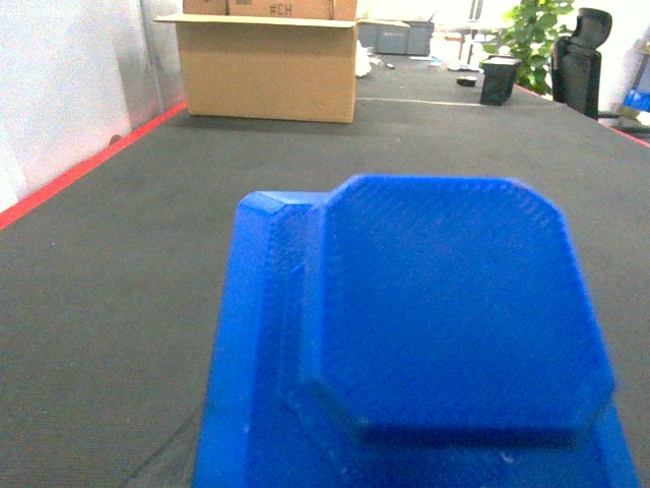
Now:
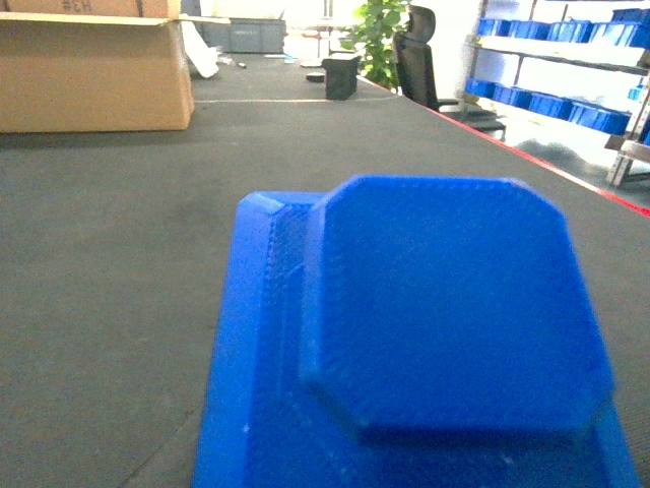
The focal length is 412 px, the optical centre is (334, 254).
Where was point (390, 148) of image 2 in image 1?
[556, 158]
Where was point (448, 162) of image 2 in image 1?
[624, 177]
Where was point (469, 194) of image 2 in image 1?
on the gripper
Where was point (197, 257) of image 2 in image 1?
hidden
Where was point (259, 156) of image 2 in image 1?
[422, 153]
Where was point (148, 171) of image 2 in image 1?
[325, 158]
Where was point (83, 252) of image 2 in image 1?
hidden
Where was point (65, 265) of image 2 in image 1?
hidden
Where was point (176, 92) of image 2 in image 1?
[349, 88]
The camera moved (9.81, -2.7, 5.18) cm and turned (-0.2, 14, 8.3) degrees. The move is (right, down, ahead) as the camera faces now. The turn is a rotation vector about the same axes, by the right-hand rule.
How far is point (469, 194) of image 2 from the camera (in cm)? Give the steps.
Match in image 1: it moves with the camera, so can't triangulate
Depth ≈ 7.4 cm
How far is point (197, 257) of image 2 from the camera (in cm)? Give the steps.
Match in image 1: hidden, so can't triangulate
Depth ≈ 52.8 cm
